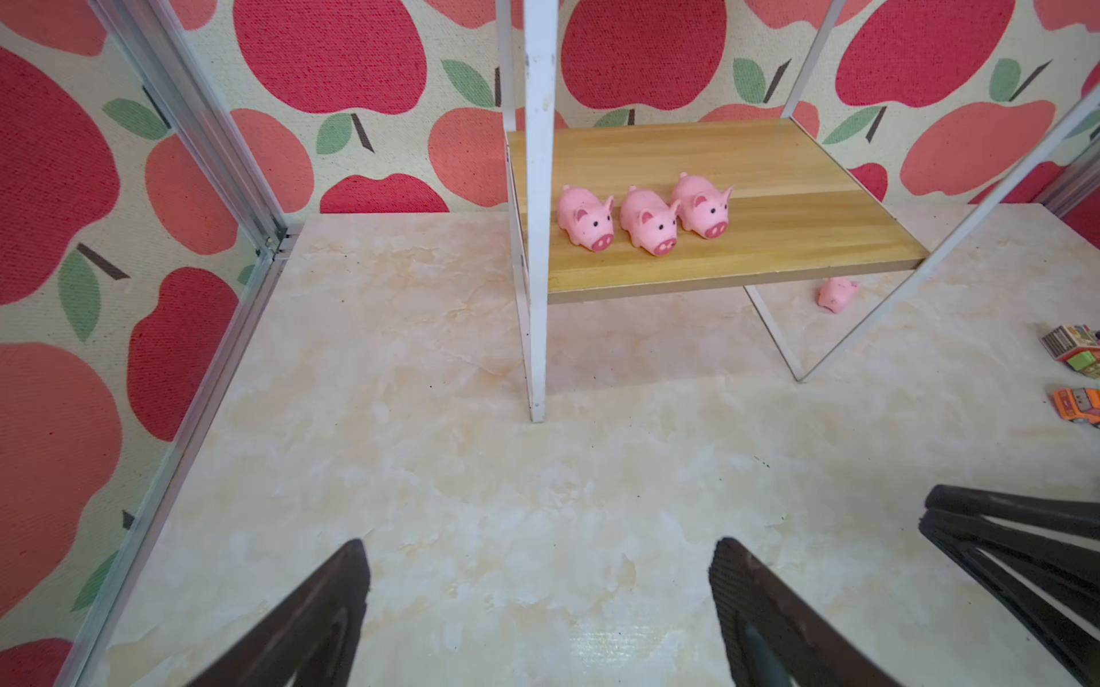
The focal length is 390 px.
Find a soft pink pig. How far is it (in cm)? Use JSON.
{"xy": [582, 213], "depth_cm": 25.3}
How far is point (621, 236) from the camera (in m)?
0.281
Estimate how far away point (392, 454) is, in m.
0.350
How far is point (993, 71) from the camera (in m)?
0.487
